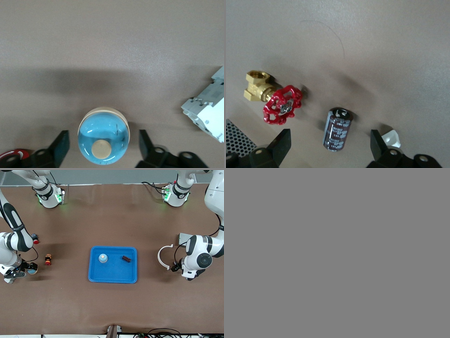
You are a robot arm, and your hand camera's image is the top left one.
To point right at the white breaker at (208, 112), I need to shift 4.2 in to the right and 1.4 in up.
